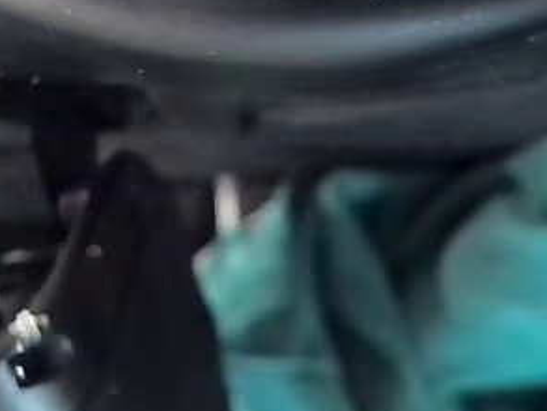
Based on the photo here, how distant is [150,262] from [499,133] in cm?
4.7

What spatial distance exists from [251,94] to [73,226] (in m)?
0.023

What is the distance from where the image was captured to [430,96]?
64 mm

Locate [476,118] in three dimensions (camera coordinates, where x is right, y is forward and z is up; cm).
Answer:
(2.4, 6.9, 1.0)

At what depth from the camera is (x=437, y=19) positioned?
0.167 ft

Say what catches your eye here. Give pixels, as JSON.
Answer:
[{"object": "teal garment", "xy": [531, 387]}]

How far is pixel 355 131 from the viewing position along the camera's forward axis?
0.072m

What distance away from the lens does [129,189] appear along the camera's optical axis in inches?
2.56

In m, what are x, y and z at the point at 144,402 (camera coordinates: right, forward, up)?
(-0.015, 0.061, -0.022)

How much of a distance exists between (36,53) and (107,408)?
0.115ft

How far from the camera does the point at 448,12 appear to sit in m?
0.051

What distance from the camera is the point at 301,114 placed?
6.7 cm

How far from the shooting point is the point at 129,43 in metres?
0.051

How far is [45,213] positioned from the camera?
0.200 feet

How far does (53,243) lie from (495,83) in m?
0.051
